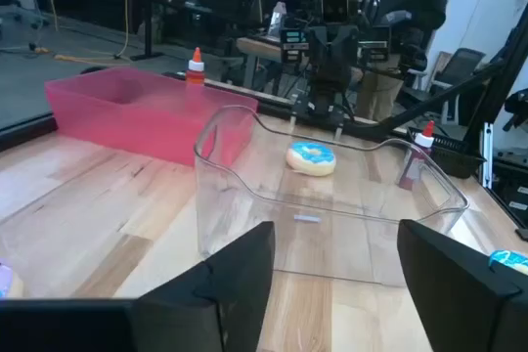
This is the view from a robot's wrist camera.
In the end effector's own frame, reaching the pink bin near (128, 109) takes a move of 25 cm to the left, 0 cm up and 32 cm forward.
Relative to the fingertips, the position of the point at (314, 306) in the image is lower.
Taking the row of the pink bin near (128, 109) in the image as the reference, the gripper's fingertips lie below it.
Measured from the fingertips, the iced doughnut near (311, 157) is 40 cm away.
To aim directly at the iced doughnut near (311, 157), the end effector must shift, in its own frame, down.
